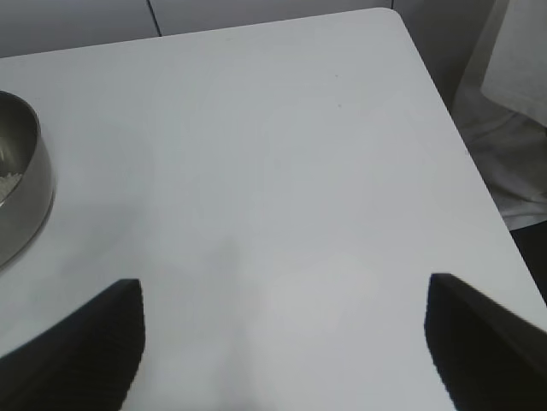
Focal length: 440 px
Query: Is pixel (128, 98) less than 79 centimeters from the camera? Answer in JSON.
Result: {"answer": true}
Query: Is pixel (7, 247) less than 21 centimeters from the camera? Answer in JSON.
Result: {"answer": false}
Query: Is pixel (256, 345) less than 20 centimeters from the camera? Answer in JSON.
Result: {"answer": false}
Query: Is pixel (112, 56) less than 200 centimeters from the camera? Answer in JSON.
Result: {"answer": true}
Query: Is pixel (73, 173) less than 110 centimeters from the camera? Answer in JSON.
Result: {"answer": true}
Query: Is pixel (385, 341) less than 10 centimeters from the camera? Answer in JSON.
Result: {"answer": false}
